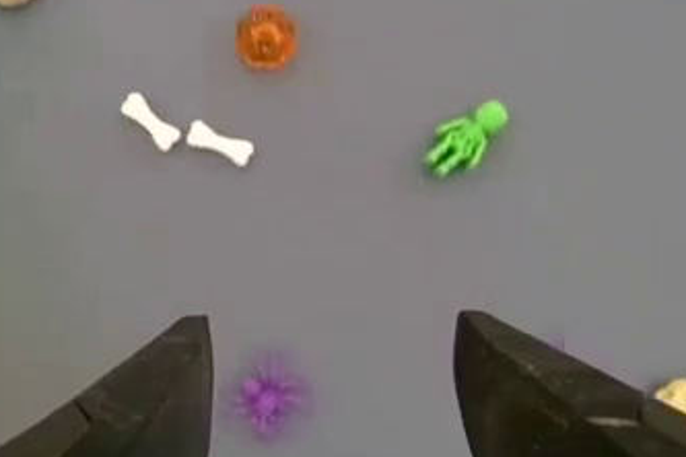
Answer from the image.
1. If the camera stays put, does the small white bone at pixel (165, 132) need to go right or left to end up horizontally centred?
right
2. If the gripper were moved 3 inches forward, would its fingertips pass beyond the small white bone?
no
